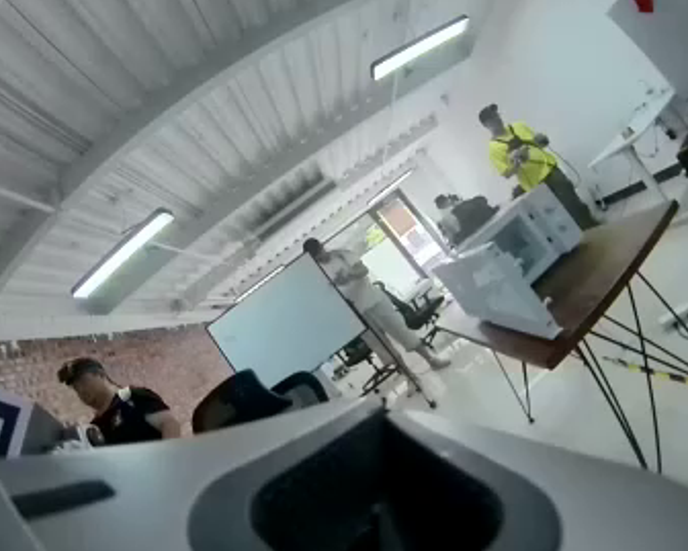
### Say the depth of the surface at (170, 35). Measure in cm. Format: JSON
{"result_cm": 142.6}

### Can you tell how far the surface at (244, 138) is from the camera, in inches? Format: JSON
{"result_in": 108.7}

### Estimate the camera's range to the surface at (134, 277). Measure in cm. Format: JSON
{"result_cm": 343.4}

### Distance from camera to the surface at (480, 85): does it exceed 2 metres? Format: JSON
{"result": true}

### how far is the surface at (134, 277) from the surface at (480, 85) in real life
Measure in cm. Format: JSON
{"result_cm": 522.5}

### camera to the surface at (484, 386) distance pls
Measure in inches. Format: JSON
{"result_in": 84.0}

